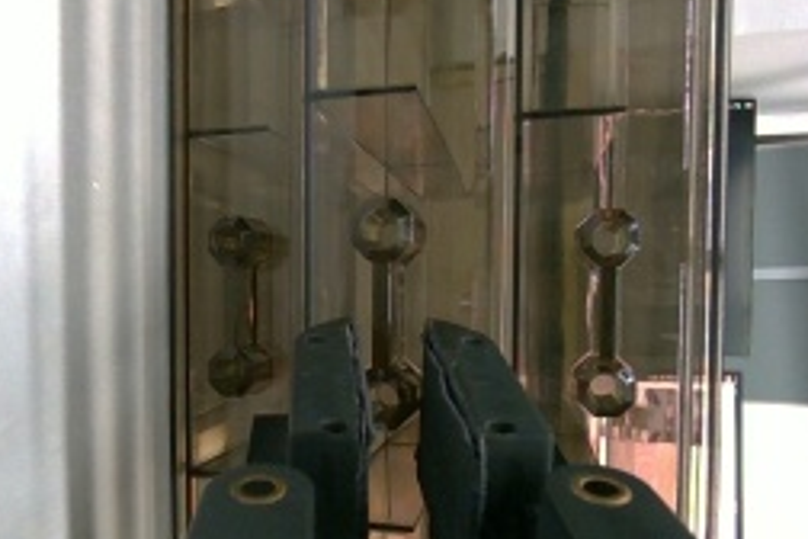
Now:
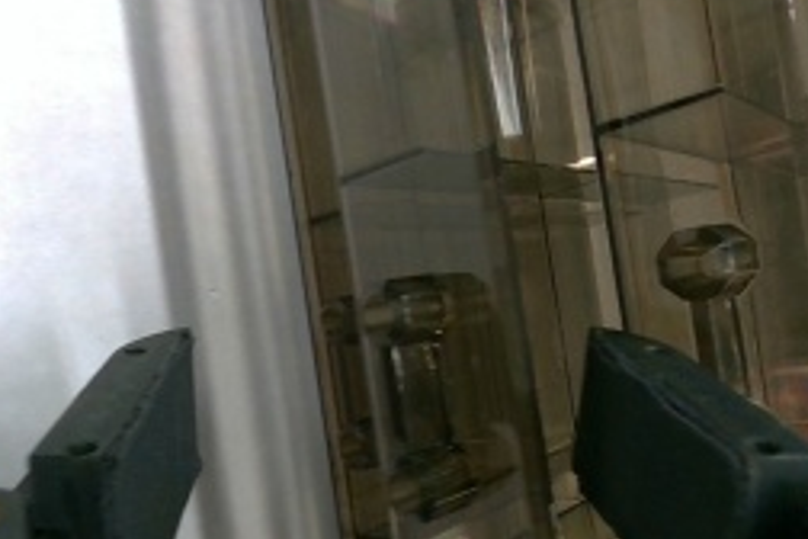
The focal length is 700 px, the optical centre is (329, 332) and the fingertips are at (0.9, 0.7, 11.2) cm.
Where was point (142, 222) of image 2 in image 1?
[53, 110]
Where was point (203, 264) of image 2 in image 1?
[92, 153]
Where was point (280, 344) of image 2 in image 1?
[145, 249]
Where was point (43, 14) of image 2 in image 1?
out of view
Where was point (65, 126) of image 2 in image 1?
out of view
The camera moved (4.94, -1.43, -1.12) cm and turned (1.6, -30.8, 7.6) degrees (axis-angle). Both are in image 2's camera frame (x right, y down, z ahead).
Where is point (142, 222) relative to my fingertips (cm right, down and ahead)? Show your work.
In image 1: (53, 110)
Lens distortion: small
Without the rotation = (53, 110) rotated by (-1.6, 30.8, -7.6) degrees = (419, 157)
Parallax in x = 419 - 142 = 277 px
Pixels from centre = 419 - 329 = 90 px
Depth = (focal length · move right - pixels from centre · move ahead) / parallax = (700 · 4.94 - 90 · (-1.12)) / 277 = (3458 - (-100.8)) / 277 = 3558.8 / 277 = 12.8 cm
Right of the camera = (x - centre x) · depth / focal length = (142 - 329) · 12.8 / 700 = -3.4 cm
Down from the camera = (y - centre y) · depth / focal length = (222 - 332) · 12.8 / 700 = -2.0 cm
Offset = (right, down, depth) - fingertips = (-3.4, -2.0, 12.8) - (0.9, 0.7, 11.2) = (-4.3, -2.7, 1.6) cm
If I closed now, would that point be between the fingertips? no
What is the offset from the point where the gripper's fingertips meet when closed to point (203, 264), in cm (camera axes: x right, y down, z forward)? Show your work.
In image 1: (92, 153)
Lens distortion: small
Without the rotation = (92, 153) rotated by (-1.6, 30.8, -7.6) degrees = (459, 187)
Parallax in x = 459 - 203 = 256 px
Pixels from centre = 459 - 329 = 130 px
Depth = (focal length · move right - pixels from centre · move ahead) / parallax = (700 · 4.94 - 130 · (-1.12)) / 256 = (3458 - (-145.6)) / 256 = 3603.6 / 256 = 14.1 cm
Right of the camera = (x - centre x) · depth / focal length = (203 - 329) · 14.1 / 700 = -2.5 cm
Down from the camera = (y - centre y) · depth / focal length = (264 - 332) · 14.1 / 700 = -1.4 cm
Offset = (right, down, depth) - fingertips = (-2.5, -1.4, 14.1) - (0.9, 0.7, 11.2) = (-3.4, -2.1, 2.9) cm
If I closed now, would that point be between the fingertips? no
